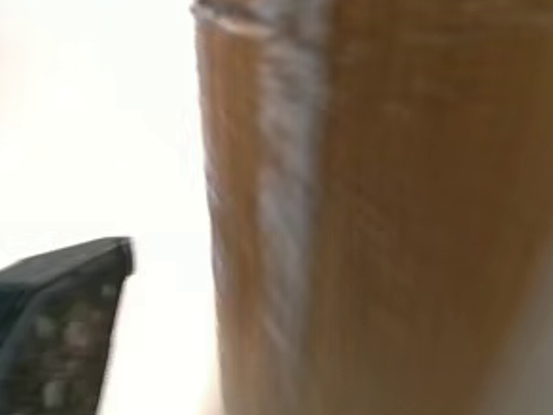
- How far is the spot at pixel (372, 342) from where the picture was taken, in centimetres? Round it.
- 8 centimetres.
- How far is the spot at pixel (285, 249) from where the picture was taken, in centimetres? Round it.
- 8 centimetres.
- How far is the spot at pixel (383, 359) from where the picture was taken, in centimetres? Round it.
- 8 centimetres.
- How far is the spot at pixel (328, 262) from where the picture was taken, in centimetres? Round it.
- 8 centimetres.
- How far is the spot at pixel (281, 14) from where the picture was taken, in centimetres? Round it.
- 7 centimetres.
- How far is the spot at pixel (16, 298) from where the picture was taken, in centimetres? Round it.
- 7 centimetres.
